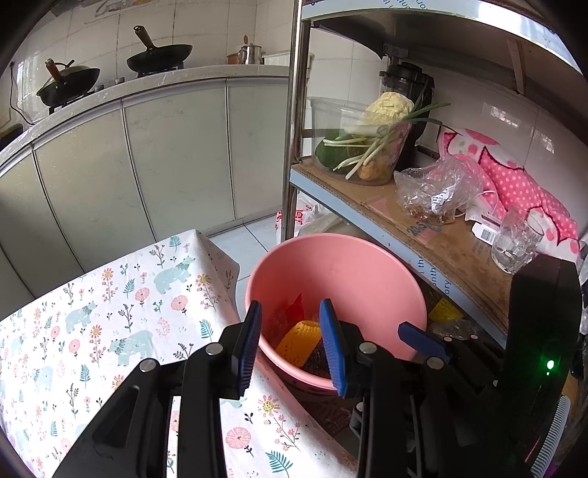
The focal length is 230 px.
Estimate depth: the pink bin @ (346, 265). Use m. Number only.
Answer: 0.362
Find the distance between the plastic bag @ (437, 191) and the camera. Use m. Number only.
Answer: 0.281
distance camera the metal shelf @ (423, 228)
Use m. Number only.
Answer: 0.320
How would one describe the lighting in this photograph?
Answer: Bright and fairly even.
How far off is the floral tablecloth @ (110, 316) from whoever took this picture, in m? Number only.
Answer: 0.211
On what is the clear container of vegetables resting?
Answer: The clear container of vegetables is resting on a brown shelf.
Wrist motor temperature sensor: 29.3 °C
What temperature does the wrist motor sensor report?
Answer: 29.3 °C
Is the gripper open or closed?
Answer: The gripper is open, with a gap between its two dark fingers.
